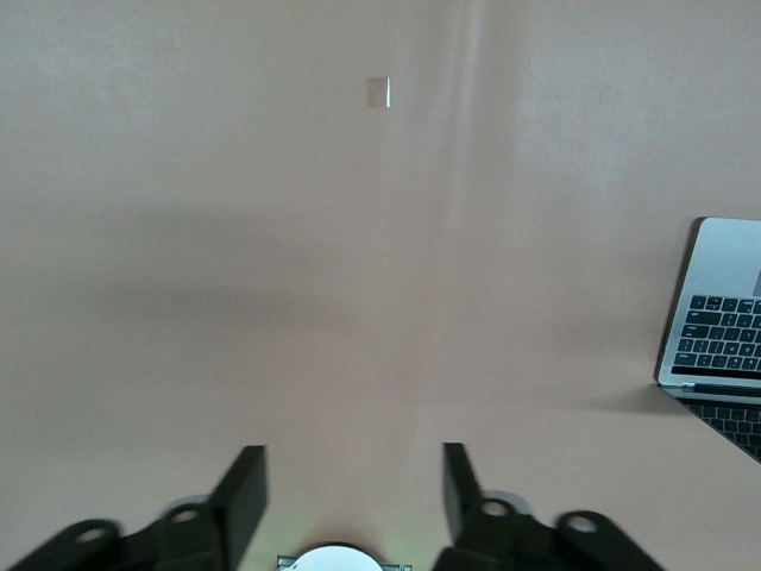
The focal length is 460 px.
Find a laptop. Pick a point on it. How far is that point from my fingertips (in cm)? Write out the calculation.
Where the fingertips would meet: pixel (355, 465), depth ≈ 16.4 cm
Laptop: pixel (709, 363), depth ≈ 56.5 cm
Forward = object depth − fingertip depth = 56.5 − 16.4 = 40.1 cm
Right of the fingertips ≈ 41.3 cm
Down from the fingertips ≈ 2.8 cm
Distance = √(forward² + right² + down²) = √(40.1² + 41.3² + 2.8²) = 57.6 cm
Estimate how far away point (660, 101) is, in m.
0.481
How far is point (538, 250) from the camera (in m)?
0.529
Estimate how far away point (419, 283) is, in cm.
54.2
